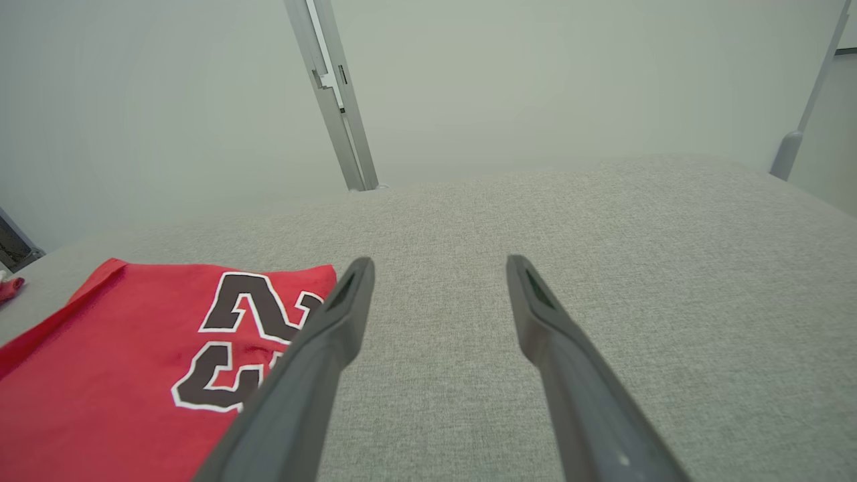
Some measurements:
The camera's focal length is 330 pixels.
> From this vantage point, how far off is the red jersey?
195 mm
